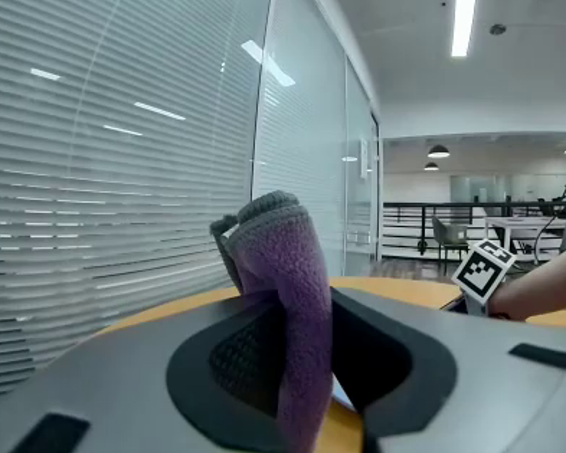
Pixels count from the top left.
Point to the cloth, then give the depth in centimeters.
(307, 311), 9.2cm
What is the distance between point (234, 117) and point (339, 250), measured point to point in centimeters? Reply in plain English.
Straight line: 132.8cm.
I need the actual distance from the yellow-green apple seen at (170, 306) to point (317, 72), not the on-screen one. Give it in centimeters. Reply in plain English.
I can't tell, because I don't see any yellow-green apple.
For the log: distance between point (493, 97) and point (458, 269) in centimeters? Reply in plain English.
425.5cm
